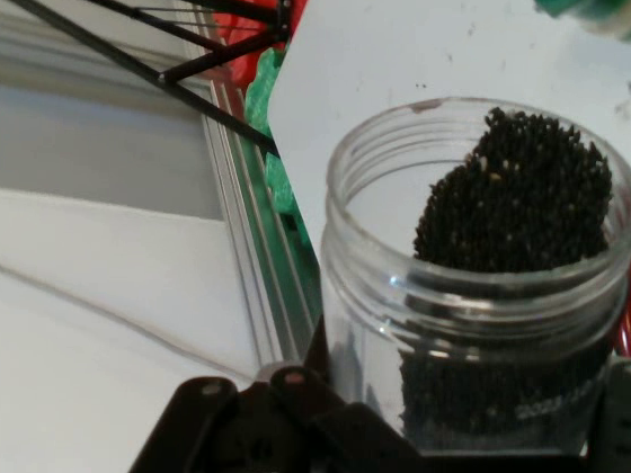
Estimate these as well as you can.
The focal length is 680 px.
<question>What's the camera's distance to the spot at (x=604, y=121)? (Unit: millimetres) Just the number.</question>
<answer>368</answer>
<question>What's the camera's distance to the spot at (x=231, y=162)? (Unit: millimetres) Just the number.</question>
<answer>962</answer>
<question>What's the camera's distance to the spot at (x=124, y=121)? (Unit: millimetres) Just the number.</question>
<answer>1045</answer>
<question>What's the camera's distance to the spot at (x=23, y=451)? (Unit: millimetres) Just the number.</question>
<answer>618</answer>
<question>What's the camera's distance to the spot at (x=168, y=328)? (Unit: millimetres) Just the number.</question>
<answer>786</answer>
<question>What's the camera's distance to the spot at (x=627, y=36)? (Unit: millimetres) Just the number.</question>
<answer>282</answer>
